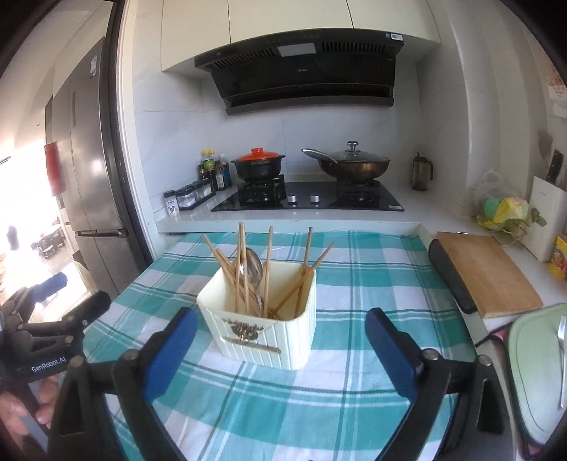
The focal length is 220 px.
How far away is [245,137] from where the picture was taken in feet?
3.736

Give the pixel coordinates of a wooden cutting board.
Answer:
(486, 273)

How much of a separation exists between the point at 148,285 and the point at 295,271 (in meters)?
0.448

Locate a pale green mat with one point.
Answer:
(534, 365)

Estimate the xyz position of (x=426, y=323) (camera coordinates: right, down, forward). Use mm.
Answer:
(285, 151, 333)

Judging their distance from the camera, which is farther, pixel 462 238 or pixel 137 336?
pixel 462 238

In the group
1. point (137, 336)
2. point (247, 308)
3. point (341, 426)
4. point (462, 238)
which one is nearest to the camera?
point (341, 426)

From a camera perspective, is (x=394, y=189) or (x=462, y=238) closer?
(x=462, y=238)

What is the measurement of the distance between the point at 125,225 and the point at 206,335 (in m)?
0.766

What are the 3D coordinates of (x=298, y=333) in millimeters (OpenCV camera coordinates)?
(24, 113, 263)

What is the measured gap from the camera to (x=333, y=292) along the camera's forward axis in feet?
1.503

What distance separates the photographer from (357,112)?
94.2cm

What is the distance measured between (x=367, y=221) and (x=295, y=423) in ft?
1.915

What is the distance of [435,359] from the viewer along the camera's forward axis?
62 millimetres

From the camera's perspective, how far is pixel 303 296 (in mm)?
331

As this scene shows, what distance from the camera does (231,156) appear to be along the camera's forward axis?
1.208 meters

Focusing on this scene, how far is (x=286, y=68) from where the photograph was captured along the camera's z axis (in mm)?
761

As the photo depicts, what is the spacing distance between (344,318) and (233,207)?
0.646 meters

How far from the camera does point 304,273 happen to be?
13.47 inches
